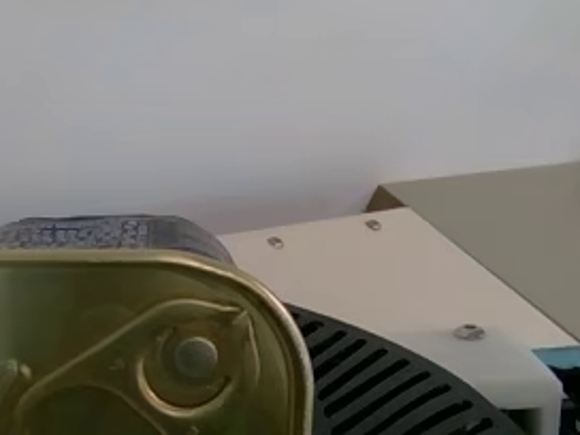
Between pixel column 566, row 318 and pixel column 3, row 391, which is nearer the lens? Pixel column 3, row 391.
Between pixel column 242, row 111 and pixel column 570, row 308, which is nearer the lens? Pixel column 242, row 111.
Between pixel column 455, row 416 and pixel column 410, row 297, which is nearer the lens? Pixel column 455, row 416.
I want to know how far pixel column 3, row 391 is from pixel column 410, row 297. Approximately 64.2 centimeters.
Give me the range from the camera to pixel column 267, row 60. Approximately 67.5 centimeters.
